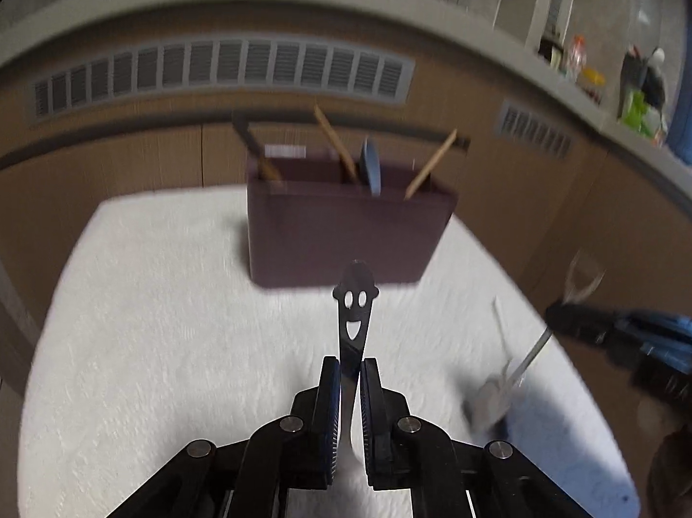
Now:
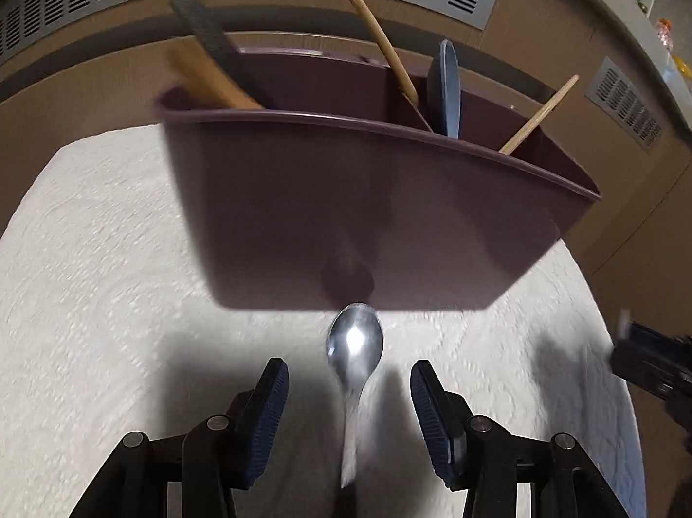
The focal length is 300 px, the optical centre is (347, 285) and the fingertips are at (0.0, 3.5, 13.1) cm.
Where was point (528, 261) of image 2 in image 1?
[427, 258]
